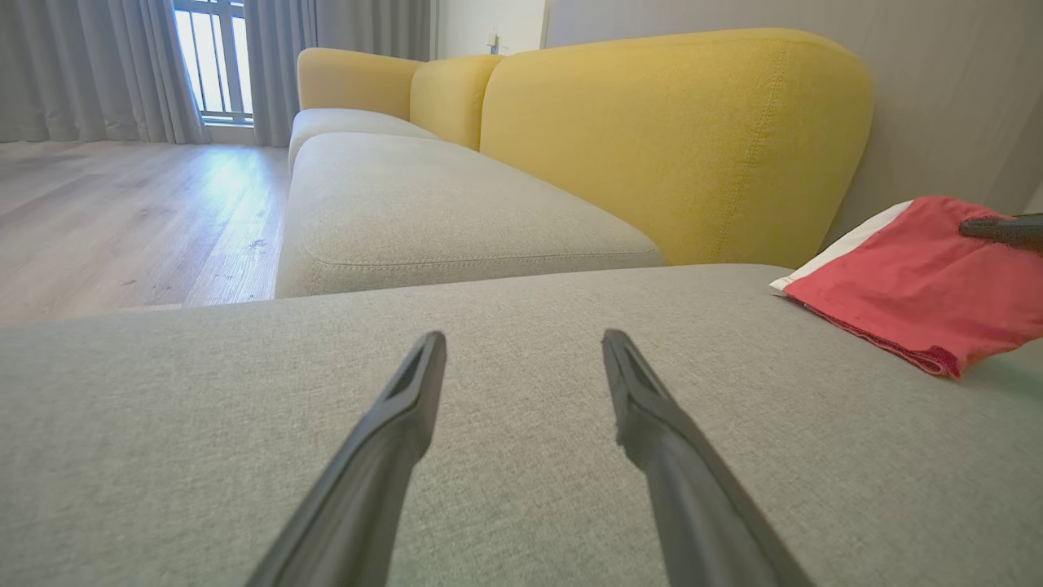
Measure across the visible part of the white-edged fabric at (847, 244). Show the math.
Physical size: about 15.2 cm
Endpoints: (772, 293), (913, 201)
Size in pixels = sqrt((913 - 772)^2 + (293 - 201)^2) = 168 px
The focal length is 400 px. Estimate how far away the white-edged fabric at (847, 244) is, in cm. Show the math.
Depth = focal length * physical size / size in pixels = 400 * 15.2 / 168 = 36.2 cm
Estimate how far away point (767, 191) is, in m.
0.597
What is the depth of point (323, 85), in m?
2.194
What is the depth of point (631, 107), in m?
0.756
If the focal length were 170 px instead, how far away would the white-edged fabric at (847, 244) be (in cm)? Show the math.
Depth = focal length * physical size / size in pixels = 170 * 15.2 / 168 = 15.4 cm
